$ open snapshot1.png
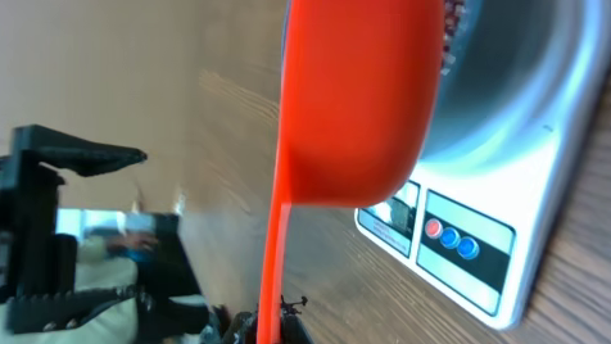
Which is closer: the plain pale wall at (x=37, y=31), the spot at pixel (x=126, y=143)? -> the plain pale wall at (x=37, y=31)
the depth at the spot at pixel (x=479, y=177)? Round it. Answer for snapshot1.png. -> 24 cm
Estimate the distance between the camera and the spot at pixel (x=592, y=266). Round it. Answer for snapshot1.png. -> 21 cm
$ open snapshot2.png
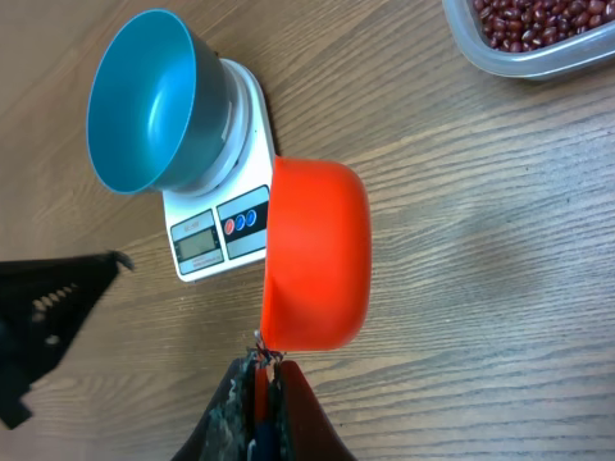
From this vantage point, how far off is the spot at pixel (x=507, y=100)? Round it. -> 29 cm
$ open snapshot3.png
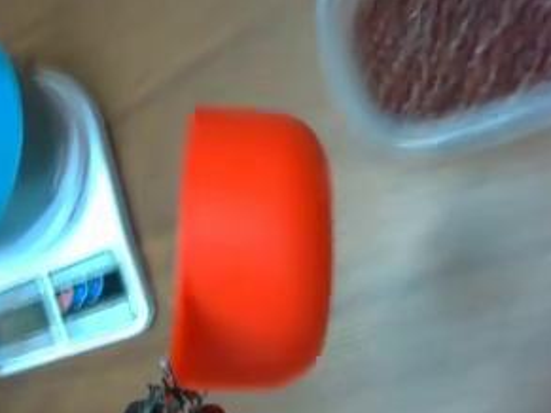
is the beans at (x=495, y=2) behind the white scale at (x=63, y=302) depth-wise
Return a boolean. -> false
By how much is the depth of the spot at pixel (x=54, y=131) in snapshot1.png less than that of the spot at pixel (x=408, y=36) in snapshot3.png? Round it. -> 6 cm
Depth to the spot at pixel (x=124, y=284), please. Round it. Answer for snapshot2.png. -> 52 cm
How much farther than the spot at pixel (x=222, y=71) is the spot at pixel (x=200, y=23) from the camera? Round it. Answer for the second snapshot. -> 11 cm
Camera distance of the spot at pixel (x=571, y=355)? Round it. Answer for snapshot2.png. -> 26 cm
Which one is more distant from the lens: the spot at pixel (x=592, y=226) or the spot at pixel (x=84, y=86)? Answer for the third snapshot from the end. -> the spot at pixel (x=84, y=86)
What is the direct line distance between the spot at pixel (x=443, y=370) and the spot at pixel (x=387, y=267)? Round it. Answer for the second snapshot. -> 8 cm
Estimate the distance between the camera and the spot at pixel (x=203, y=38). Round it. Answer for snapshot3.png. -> 43 cm
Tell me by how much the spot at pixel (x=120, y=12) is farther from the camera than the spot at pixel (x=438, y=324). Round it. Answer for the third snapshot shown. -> 9 cm
